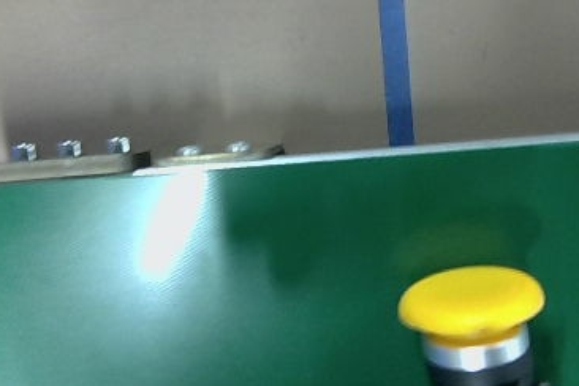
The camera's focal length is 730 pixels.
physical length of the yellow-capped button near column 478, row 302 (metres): 0.04
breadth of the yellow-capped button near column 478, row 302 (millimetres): 24
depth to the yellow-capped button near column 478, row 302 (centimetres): 21
